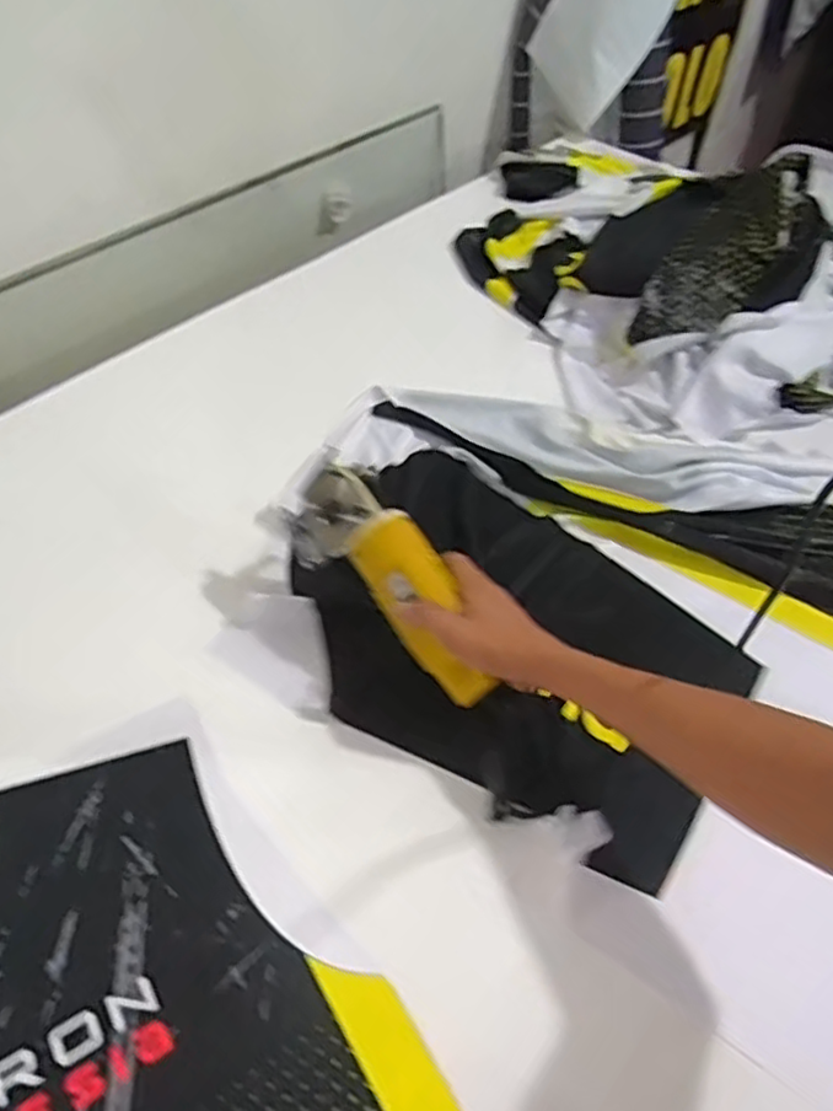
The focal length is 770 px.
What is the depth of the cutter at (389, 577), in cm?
66.8
